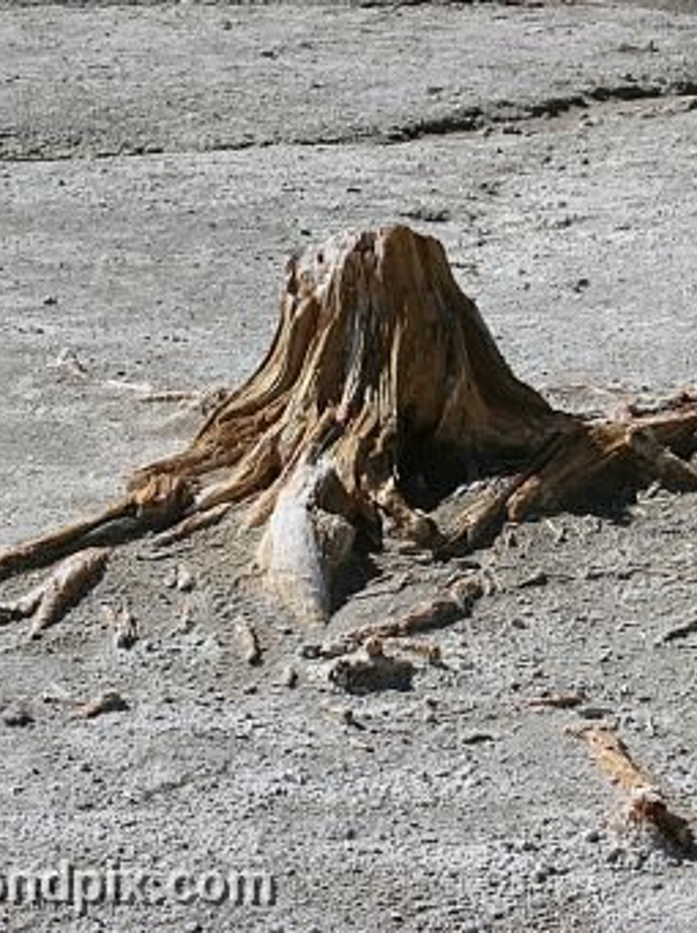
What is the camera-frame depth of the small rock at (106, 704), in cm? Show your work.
Opposite edges: (77, 712), (127, 701)
True span parallel to the image plane ≈ 14.5 cm
Span in the image = √((127 − 77)² + (712 − 701)²) = 51 px
Focal length ≈ 2430 px
Distance from the camera = focal length × true span / span in the image = 2430 × 14.5 / 51 = 690.9 cm
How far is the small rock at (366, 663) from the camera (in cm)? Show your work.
Opposite edges: (326, 676), (416, 669)
True span parallel to the image plane ≈ 26.1 cm
Span in the image = √((416 − 326)² + (676 − 669)²) = 90 px
Distance from the camera = focal length × true span / span in the image = 2430 × 26.1 / 90 = 704.7 cm
